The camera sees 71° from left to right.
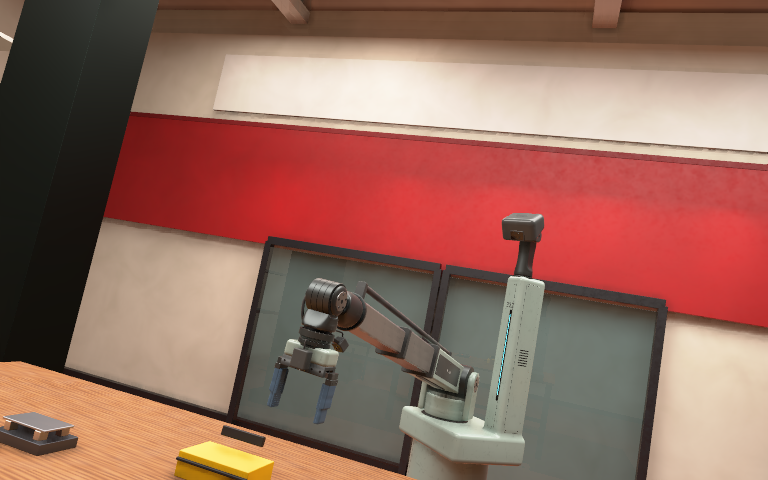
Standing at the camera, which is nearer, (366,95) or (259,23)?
(366,95)

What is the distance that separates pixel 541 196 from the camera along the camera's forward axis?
3.616 metres

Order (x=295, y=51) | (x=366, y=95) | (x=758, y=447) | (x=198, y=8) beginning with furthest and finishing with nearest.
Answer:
(x=198, y=8) > (x=295, y=51) > (x=366, y=95) > (x=758, y=447)

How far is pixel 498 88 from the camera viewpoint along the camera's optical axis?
3.842 metres

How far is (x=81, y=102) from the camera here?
2526 millimetres

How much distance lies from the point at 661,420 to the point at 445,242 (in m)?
1.717

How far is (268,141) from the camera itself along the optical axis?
170.63 inches

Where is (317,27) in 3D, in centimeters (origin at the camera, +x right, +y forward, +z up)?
(-55.1, 446.7, 176.2)

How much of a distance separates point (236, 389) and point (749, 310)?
3403 mm

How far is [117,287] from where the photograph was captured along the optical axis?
4.615m

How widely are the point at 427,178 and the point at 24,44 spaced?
97.29 inches

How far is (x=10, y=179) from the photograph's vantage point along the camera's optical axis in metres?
2.518

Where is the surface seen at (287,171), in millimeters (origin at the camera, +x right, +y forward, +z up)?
(-758, 4234, 538)

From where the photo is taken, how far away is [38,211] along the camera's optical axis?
243.1 cm

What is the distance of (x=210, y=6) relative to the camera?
4.819 m

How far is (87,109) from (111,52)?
31.8 cm

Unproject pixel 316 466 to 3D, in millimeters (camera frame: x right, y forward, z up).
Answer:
(-161, 1282, -539)

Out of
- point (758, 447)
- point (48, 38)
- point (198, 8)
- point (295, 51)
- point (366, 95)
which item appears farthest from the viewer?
point (198, 8)

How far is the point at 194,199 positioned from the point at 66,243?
75.82 inches

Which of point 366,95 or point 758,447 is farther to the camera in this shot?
point 366,95

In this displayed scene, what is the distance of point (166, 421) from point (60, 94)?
1855mm

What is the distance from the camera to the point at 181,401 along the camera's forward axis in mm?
4197
